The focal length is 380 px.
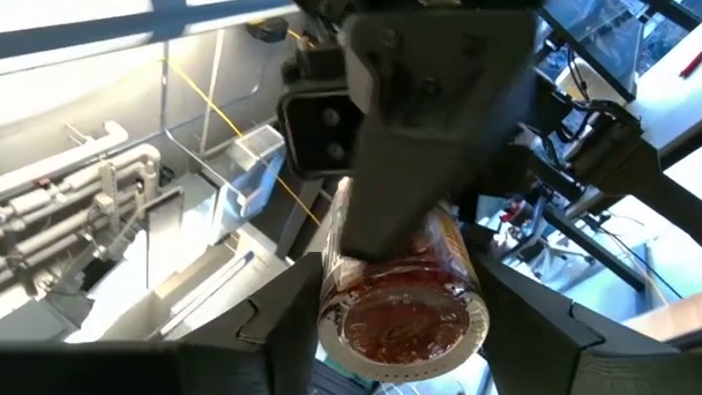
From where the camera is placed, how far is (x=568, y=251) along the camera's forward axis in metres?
2.850

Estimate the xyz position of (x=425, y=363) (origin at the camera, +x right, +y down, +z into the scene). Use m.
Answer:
(0.019, 0.042, 0.093)

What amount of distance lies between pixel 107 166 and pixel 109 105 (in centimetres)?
39.5

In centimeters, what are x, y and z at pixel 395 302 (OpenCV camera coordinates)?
(1.0, 2.4, 8.3)

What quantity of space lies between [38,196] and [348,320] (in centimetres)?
282.1

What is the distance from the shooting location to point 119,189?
107.64 inches

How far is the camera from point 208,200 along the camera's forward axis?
348.7 centimetres

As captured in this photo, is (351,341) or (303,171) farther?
(303,171)

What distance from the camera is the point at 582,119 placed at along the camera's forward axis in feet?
1.360

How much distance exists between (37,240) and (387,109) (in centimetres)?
307.1

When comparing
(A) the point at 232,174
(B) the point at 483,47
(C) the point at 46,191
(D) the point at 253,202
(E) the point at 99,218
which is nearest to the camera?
(B) the point at 483,47

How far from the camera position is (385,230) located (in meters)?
0.083

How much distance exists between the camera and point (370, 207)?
0.088 m

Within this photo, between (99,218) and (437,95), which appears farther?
(99,218)

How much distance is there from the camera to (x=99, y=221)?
8.929 ft

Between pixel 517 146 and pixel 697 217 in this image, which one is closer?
pixel 517 146

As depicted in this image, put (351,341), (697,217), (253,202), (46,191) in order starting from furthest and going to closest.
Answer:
1. (253,202)
2. (46,191)
3. (697,217)
4. (351,341)

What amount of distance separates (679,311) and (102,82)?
9.143 ft

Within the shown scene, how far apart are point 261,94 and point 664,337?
352.7cm

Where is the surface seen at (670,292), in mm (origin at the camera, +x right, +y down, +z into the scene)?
(1598, 477, 1794)

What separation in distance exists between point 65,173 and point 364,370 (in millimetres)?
2846

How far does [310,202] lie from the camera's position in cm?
443.9

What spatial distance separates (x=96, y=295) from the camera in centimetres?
310.1
